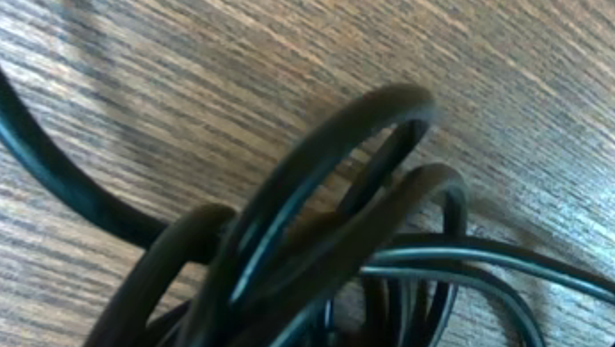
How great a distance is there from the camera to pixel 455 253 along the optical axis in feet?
0.286

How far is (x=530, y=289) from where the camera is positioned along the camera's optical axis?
10.1 centimetres

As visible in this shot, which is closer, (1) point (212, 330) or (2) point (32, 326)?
(1) point (212, 330)

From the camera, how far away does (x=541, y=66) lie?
0.293 feet

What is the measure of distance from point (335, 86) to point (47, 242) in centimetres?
4.5

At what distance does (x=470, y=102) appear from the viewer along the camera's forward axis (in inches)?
3.49

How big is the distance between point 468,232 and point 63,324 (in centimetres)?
6.3

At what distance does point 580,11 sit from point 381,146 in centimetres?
3.9

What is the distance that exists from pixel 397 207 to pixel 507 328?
44 mm

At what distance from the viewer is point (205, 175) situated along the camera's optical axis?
0.277 ft

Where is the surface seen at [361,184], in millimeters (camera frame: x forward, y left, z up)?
(85, -8, -2)

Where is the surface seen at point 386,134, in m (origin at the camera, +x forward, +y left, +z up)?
(0.086, -0.012, 0.006)

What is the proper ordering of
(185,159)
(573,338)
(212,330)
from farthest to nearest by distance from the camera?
(573,338)
(185,159)
(212,330)

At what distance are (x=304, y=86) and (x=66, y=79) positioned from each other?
0.030 metres

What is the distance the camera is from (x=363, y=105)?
81 millimetres

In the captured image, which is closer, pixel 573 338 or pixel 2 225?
pixel 2 225

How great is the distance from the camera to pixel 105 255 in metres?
0.085

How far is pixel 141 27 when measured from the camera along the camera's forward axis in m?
0.078

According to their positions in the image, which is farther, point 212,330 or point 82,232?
point 82,232

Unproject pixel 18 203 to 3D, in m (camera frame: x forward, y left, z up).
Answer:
(0.081, 0.037, -0.004)

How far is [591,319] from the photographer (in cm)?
10.5

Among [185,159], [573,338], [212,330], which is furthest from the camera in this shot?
[573,338]
